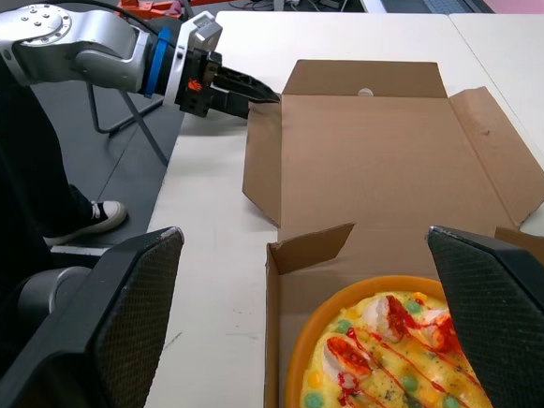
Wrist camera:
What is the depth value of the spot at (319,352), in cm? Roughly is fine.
about 24 cm
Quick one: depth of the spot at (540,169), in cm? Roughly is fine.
about 34 cm
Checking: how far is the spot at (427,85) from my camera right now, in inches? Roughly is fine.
about 18 in
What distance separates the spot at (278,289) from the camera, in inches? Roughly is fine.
about 11 in
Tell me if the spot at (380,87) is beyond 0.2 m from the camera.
yes
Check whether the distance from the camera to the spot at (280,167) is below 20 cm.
no
